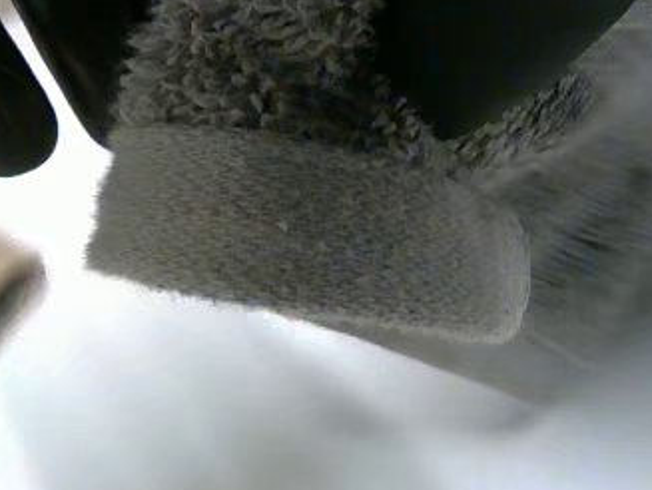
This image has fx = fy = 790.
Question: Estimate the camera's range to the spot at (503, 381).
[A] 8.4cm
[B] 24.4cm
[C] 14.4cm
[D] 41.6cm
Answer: [B]

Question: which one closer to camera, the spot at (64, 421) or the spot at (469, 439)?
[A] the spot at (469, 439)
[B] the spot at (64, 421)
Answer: [A]

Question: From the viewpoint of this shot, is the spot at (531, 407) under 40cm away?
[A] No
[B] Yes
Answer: [B]

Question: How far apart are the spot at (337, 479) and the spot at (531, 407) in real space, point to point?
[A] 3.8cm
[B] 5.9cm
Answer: [B]

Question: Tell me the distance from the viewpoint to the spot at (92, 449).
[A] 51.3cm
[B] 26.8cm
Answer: [B]

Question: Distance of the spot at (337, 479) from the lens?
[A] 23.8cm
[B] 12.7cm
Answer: [A]

